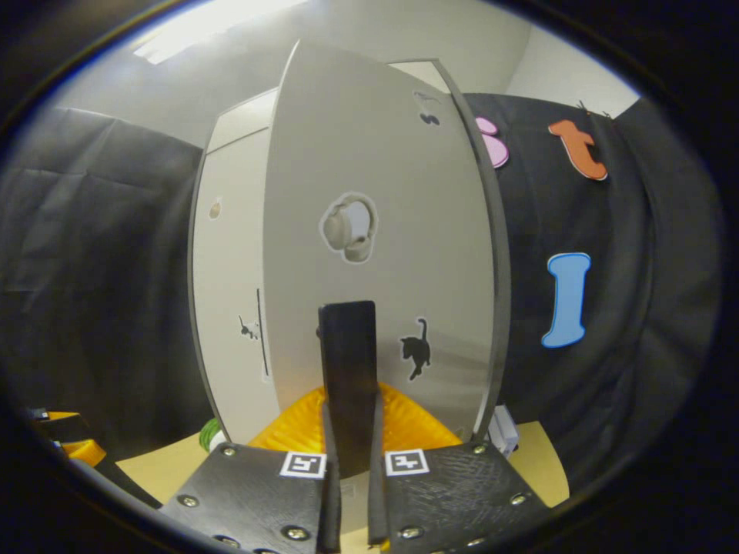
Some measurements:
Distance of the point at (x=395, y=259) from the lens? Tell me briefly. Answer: I'd estimate 14.7 cm.
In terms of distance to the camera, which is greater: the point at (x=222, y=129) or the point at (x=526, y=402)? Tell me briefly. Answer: Looks like the point at (x=526, y=402).
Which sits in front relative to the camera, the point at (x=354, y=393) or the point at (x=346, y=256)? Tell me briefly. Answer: The point at (x=354, y=393) is in front.
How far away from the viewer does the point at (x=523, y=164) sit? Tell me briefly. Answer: Close to 55.0 cm.
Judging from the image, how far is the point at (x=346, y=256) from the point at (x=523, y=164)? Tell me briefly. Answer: They're about 72.4 cm apart.
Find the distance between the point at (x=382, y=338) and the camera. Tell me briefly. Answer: Close to 14.2 cm.
